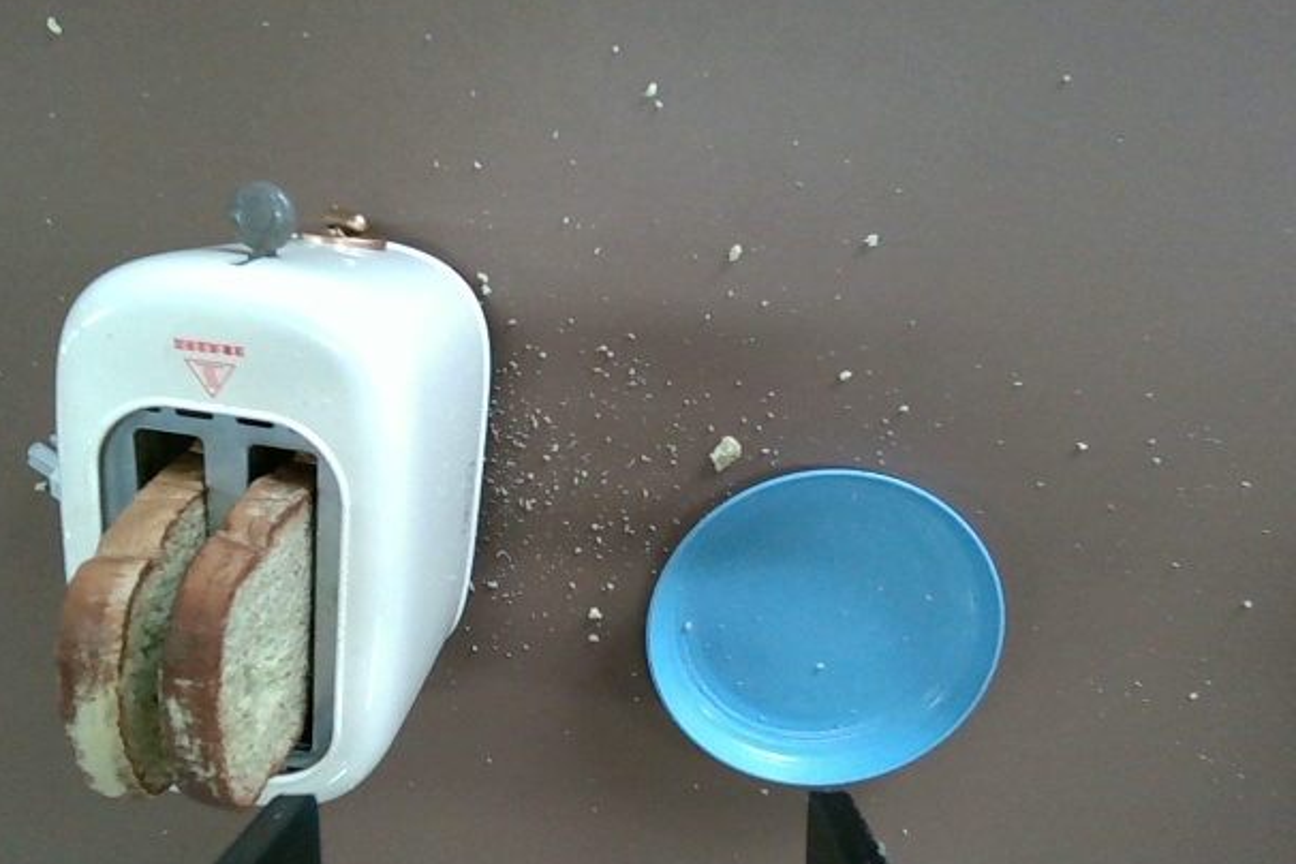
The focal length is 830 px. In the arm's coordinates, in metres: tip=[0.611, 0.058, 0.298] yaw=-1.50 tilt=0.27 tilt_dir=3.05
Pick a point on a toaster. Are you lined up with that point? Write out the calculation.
Toaster: pixel (388, 467)
Spot straight below the gripper: (621, 417)
Gap right in the image ≈ -0.078 m
Gap up in the image ≈ 0.024 m, ignoring height (the point only appears below the landing spot because of the viewpoint)
Image right, in the arm's axes = (cos(yaw), sin(yaw)) = (cos(-1.50), sin(-1.50)) = (0.071, -0.997)
Image up, in the arm's axes = (-sin(yaw), cos(yaw)) = (0.997, 0.071)
Move = gap right × image right + gap up × image up = -0.078 × (0.071, -0.997) + 0.024 × (0.997, 0.071) = (0.018, 0.079) m
Goal = tip + move = (0.611, 0.058) + (0.018, 0.079) = (0.629, 0.137) m
Length of the move = √(0.018² + 0.079²) = 0.081 m
Lined up (within 0.02 m)? 0.081 ≥ 0.02, so no
